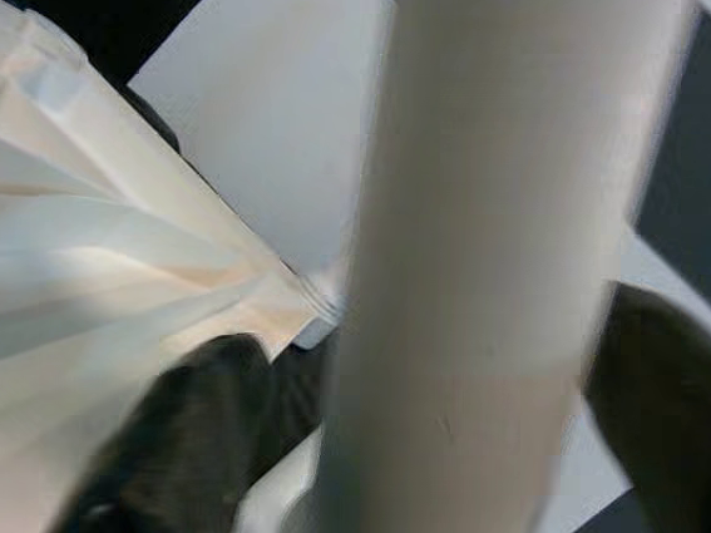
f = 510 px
What's the camera depth reading for the surface at (516, 75)? I need it in m. Format: JSON

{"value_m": 0.061}

What's the camera depth reading for the surface at (556, 74)? I need it in m. Format: JSON

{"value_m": 0.061}

What's the camera depth reading for the surface at (622, 127)? I need it in m. Format: JSON

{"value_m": 0.064}

What's the camera depth reading for the surface at (332, 455)? I need it in m. Format: JSON

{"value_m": 0.078}

What's the camera depth reading for the surface at (399, 434)? I need it in m. Format: JSON

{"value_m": 0.074}

What's the camera depth reading for the surface at (505, 189)? I need it in m. Format: JSON

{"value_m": 0.065}

How far away does the surface at (421, 399) sit from the point where this was shot? I need it in m. Format: JSON

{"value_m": 0.072}

how far away is the surface at (622, 127) from the surface at (399, 434)
I need it in m. Format: JSON

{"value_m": 0.051}

